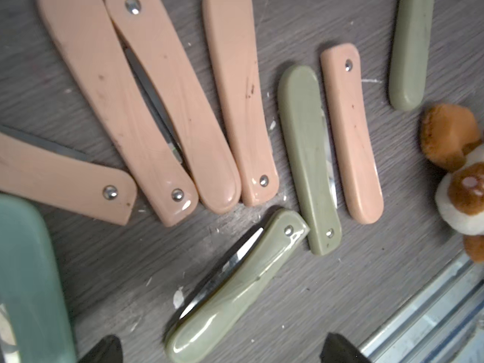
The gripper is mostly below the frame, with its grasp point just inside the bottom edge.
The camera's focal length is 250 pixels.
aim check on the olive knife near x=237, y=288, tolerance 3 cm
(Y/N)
Y
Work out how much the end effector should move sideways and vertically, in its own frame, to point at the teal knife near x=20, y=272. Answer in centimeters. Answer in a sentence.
The alignment correction needed for the teal knife near x=20, y=272 in the gripper's frame is 7.7 cm to the left and 2.4 cm up.
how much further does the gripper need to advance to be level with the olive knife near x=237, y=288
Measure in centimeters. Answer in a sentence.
Along the gripper's pointing direction, the olive knife near x=237, y=288 lies ahead of the fingertips by 3.9 cm.
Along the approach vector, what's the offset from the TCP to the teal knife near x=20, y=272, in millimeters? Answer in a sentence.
Along the gripper's pointing direction, the teal knife near x=20, y=272 lies ahead of the fingertips by 14 mm.
